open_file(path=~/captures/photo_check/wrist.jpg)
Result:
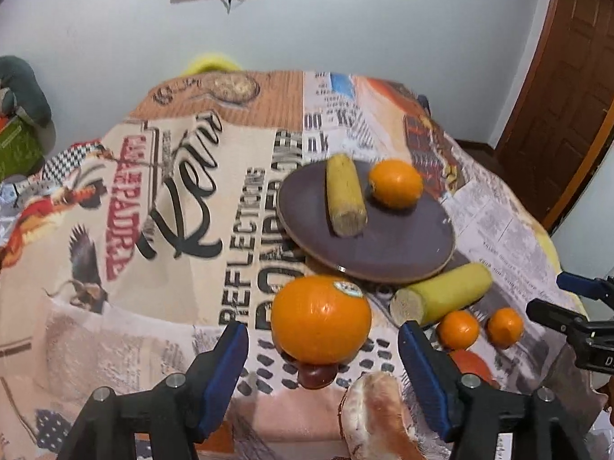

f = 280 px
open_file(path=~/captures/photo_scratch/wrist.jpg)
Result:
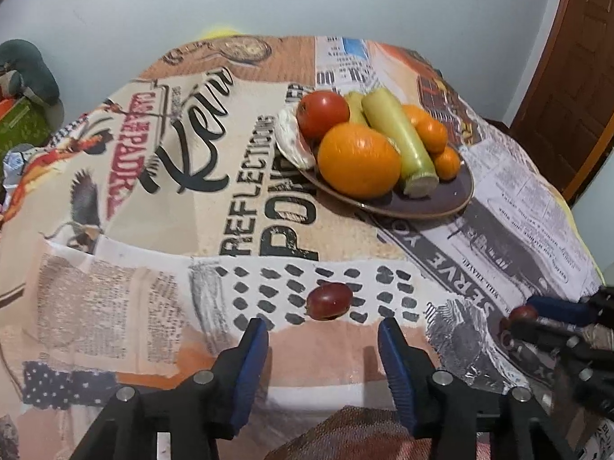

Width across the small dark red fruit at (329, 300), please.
0.021m

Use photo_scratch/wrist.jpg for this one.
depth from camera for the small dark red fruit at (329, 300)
0.158m

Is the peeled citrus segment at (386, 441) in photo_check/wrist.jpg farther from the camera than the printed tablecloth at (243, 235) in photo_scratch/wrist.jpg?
nope

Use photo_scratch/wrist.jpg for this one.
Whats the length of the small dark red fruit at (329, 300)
0.029m

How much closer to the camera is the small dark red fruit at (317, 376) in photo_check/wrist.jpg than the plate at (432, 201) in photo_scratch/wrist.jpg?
0.066m

